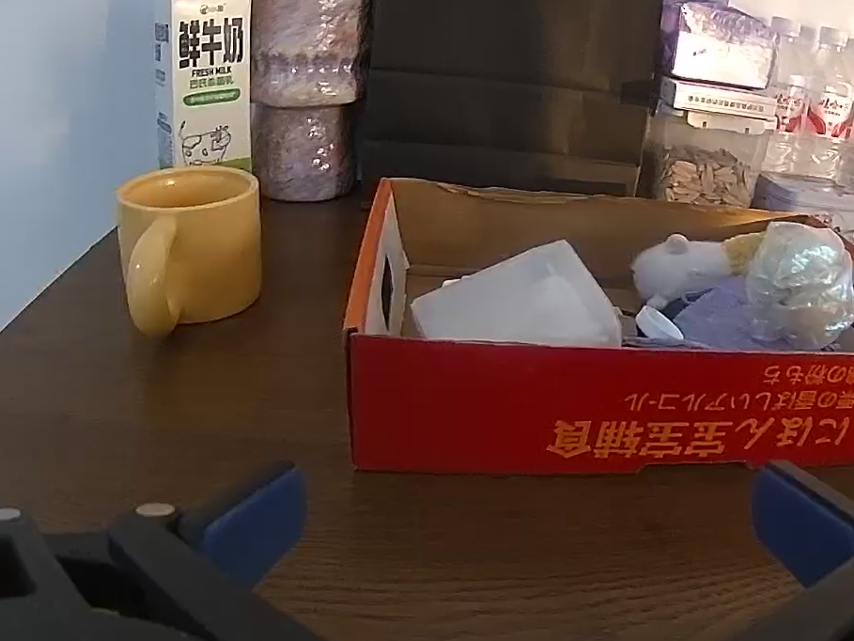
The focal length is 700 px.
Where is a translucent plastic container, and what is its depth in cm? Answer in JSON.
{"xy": [525, 296], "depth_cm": 32.6}
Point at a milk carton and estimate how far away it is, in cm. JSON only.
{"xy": [203, 56], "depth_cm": 51.0}
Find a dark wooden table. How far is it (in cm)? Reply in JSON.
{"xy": [112, 437], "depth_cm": 29.4}
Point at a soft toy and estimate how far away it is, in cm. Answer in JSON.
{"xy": [676, 260], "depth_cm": 46.4}
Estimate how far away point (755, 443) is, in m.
0.32
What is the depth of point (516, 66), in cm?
60.0
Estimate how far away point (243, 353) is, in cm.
38.2
